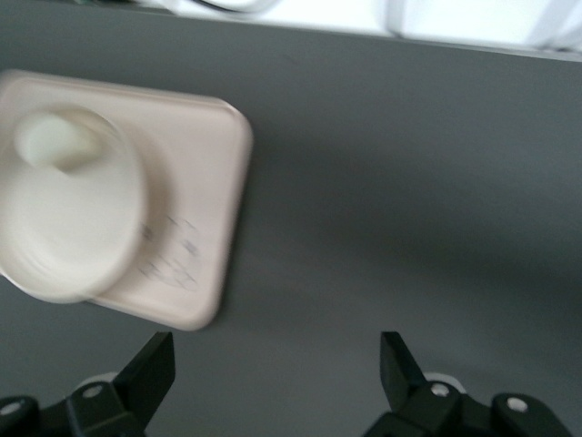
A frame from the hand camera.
### What's the z-distance of the spot at pixel x=51, y=52 from the camera? No need to be exact. Don't use digits.
Thirty-nine centimetres.

### How much depth separates the spot at pixel x=477, y=283 from the plate at x=74, y=228? No need to be exact. Don't use digits.
Seven centimetres.

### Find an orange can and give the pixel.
Not visible.

### Can you see the tray? Return a boolean.
True

### Need depth of the spot at pixel x=447, y=284 from the camera. No need to be exact. Don't use digits.
Thirty centimetres.

